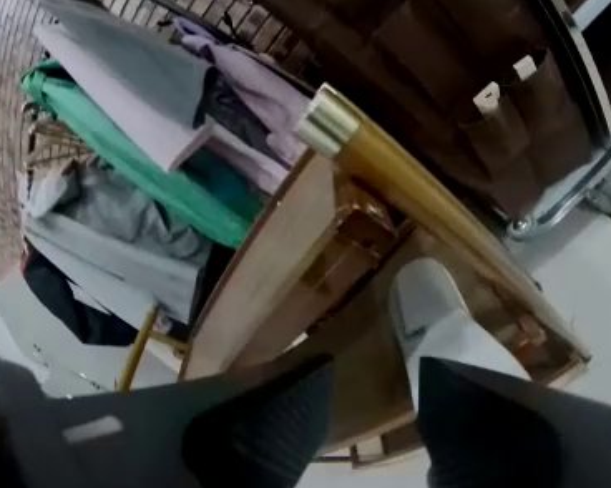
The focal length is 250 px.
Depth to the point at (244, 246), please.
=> About 17.7 inches
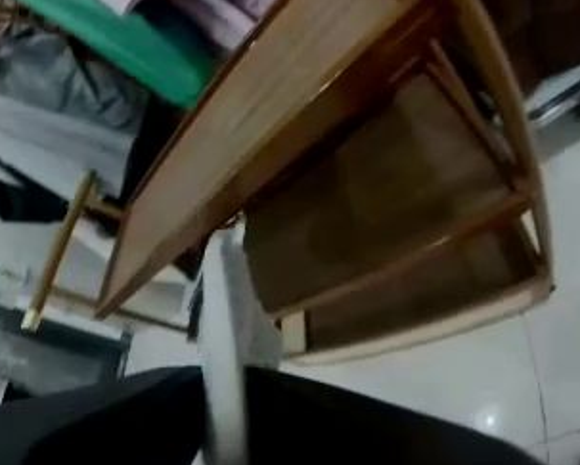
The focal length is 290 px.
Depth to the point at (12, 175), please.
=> About 25.1 inches
